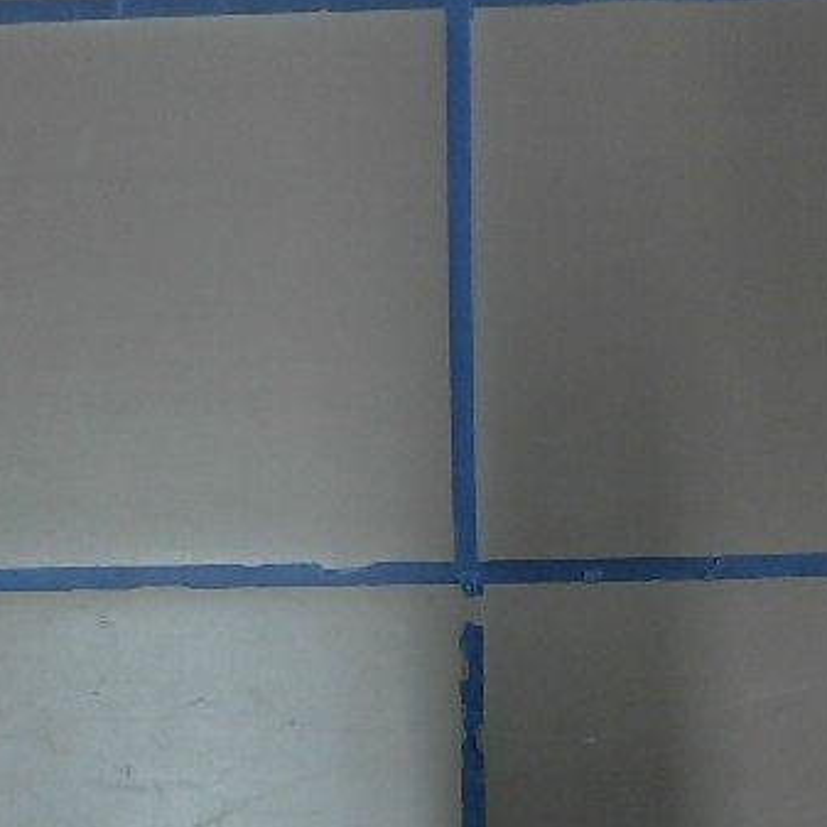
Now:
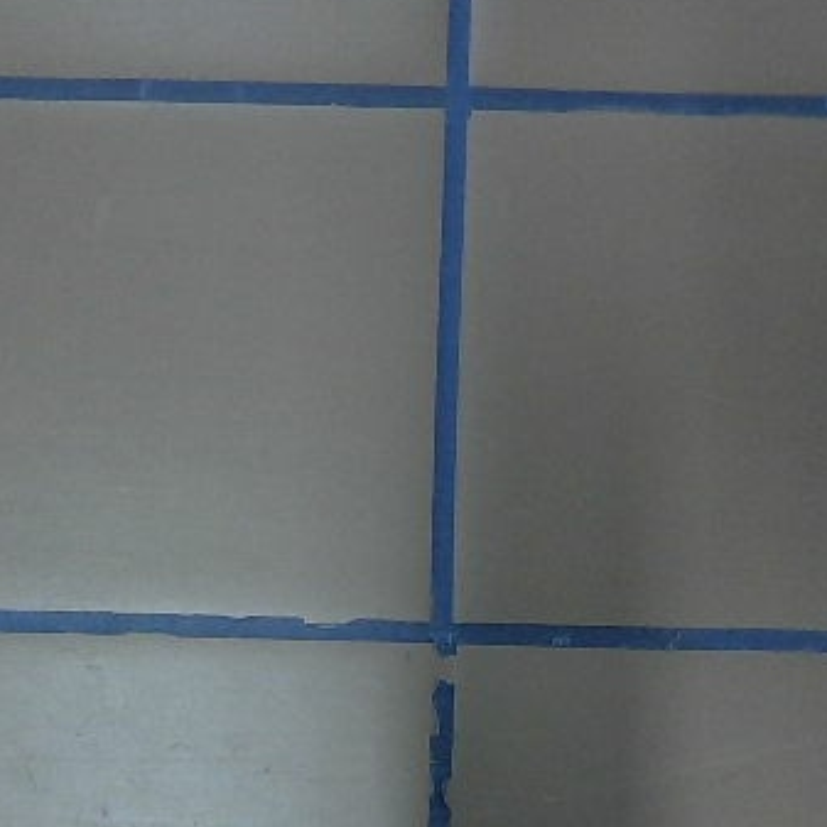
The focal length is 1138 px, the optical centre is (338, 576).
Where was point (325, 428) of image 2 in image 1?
[334, 362]
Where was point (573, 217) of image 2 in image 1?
[590, 118]
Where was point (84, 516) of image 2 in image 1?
[87, 468]
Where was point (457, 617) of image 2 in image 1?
[482, 555]
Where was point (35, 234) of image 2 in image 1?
[17, 170]
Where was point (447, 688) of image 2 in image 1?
[475, 630]
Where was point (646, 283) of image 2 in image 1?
[672, 187]
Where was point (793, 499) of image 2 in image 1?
out of view
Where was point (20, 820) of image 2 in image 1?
[41, 784]
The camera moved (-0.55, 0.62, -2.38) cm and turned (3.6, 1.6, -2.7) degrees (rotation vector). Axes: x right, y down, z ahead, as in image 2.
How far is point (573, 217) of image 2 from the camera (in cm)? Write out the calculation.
Match in image 1: (590, 118)
Lens distortion: small
With the camera's turn undone = (590, 118) rotated by (-3.6, -1.6, 2.7) degrees = (571, 213)
Shift in y = 213 - 217 = -4 px, too small to triangulate
Depth: about 51.2 cm
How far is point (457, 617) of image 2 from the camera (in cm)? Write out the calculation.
Match in image 1: (482, 555)
Lens distortion: small
With the camera's turn undone = (482, 555) rotated by (-3.6, -1.6, 2.7) degrees = (449, 633)
Shift in y = 633 - 617 = 16 px
Pixels from centre = 633 - 576 = 57 px
Depth = (focal length * move down - pixels from centre * move ahead) / shift = (1138 * 0.62 - 57 * (-2.38)) / 16 = (705.56 - (-135.66)) / 16 = 841.22 / 16 = 52.6 cm
